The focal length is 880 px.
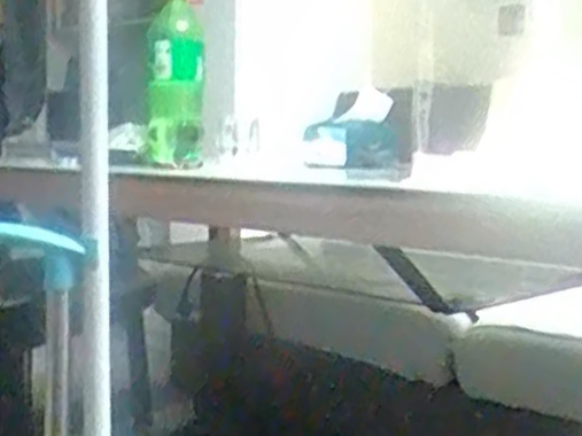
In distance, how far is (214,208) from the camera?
1.137m

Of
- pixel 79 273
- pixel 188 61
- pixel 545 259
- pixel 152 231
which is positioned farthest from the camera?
pixel 152 231

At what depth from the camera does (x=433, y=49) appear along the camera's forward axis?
125.6 cm

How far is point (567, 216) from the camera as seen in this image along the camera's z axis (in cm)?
79.6

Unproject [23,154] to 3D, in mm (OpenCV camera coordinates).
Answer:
(-205, -49, 668)

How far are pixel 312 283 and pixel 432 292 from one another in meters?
0.953

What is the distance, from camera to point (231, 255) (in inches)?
80.10

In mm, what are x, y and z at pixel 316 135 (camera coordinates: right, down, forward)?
(43, -139, 1491)

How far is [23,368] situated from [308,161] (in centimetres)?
97.4

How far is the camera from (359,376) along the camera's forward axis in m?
2.152

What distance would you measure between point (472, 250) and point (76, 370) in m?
0.430

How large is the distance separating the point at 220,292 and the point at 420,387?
0.522 meters

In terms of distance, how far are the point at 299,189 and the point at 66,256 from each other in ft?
1.390

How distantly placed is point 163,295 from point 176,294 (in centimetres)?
5.4

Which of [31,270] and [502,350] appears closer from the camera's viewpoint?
[31,270]

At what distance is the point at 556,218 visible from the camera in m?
0.807

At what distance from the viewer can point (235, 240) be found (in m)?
2.012

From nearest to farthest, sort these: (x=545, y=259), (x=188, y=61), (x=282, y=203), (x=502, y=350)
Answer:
(x=545, y=259) → (x=282, y=203) → (x=188, y=61) → (x=502, y=350)

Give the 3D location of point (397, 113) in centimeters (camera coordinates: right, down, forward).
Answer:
(18.5, -18.2, 153.3)

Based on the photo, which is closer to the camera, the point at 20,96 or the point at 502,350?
the point at 20,96

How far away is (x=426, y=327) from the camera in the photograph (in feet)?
6.506

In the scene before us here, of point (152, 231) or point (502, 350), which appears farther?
point (152, 231)

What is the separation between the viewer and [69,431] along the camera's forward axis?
665 mm
